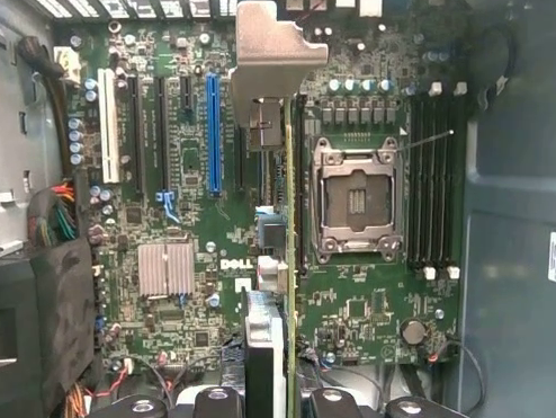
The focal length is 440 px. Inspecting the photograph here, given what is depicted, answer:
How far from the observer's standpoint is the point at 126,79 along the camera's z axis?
0.34 meters

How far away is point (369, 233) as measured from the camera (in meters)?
0.37

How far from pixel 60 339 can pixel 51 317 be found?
2.2 centimetres

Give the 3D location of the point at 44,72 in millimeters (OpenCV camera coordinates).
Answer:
(-154, -90, 284)

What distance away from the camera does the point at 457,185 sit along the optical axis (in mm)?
377

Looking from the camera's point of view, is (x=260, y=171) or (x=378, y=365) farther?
(x=378, y=365)

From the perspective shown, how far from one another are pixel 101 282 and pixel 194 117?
0.502ft

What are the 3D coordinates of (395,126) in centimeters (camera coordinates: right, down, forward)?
(9.5, -6.6, 36.9)

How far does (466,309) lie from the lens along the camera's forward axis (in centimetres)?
38.0

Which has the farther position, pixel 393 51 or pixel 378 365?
pixel 378 365

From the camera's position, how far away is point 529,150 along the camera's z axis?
30.5cm

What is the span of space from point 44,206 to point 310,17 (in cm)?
23.9

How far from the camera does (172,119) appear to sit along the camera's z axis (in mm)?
348

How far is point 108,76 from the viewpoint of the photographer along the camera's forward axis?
331 millimetres

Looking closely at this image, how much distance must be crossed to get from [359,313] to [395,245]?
6.6cm

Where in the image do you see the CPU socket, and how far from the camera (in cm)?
(356, 196), 36.8 cm

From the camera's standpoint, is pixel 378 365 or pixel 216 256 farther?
pixel 378 365

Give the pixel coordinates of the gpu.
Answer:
[288, 288]

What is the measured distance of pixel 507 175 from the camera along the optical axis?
1.080 ft
